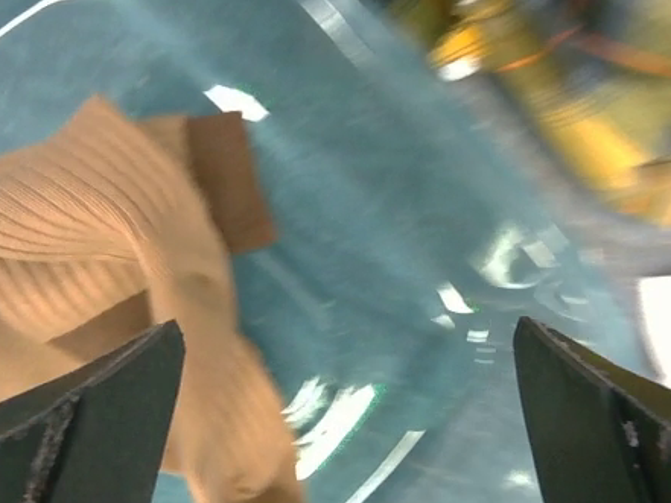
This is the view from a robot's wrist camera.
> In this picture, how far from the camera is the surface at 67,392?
roughly 98 millimeters
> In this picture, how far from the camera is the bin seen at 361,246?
roughly 299 millimeters
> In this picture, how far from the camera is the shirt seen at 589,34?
roughly 249 millimeters
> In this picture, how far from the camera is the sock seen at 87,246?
roughly 212 millimeters
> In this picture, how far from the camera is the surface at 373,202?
roughly 300 millimeters
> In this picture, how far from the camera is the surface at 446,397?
roughly 311 millimeters
